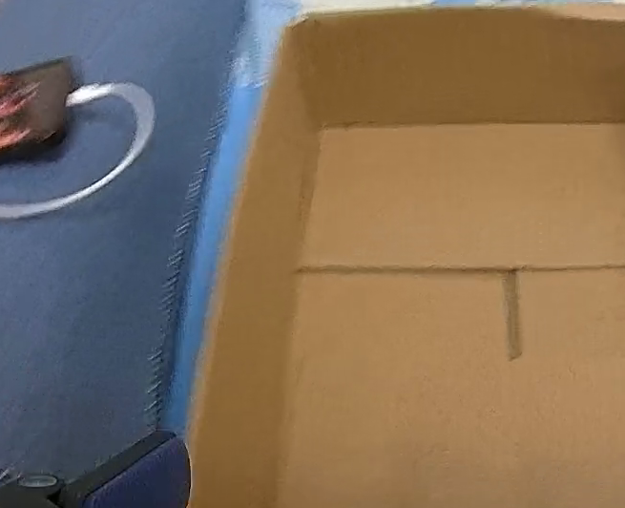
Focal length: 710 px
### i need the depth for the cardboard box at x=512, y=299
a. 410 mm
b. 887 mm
a

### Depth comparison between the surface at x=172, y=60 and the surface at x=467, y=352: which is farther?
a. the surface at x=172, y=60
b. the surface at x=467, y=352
a

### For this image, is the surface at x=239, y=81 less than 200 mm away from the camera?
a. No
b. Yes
a

